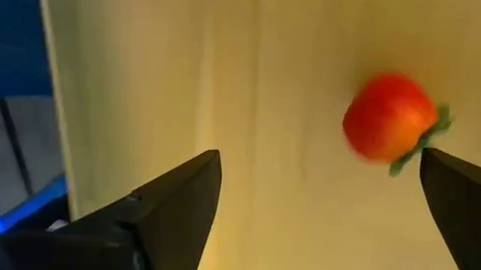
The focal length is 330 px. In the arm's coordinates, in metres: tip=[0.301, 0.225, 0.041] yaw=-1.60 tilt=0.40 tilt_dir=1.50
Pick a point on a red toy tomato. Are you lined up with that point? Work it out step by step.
Red toy tomato: pixel (393, 119)
Where the gripper would land: (339, 139)
Error right in the image ≈ 0.020 m
Error up in the image ≈ 0.012 m
Image right, in the arm's axes = (cos(yaw), sin(yaw)) = (cos(-1.60), sin(-1.60)) = (-0.029, -1.000)
Image up, in the arm's axes = (-sin(yaw), cos(yaw)) = (1.000, -0.029)
Move = error right · image right + error up · image up = 0.020 · (-0.029, -1.000) + 0.012 · (1.000, -0.029) = (0.011, -0.020) m
New position = tip + move = (0.301, 0.225) + (0.011, -0.020) = (0.312, 0.205) m
Distance to move = √(0.011² + (-0.020)²) = 0.023 m
Lined up (within 0.02 m)? 0.023 ≥ 0.02, so no
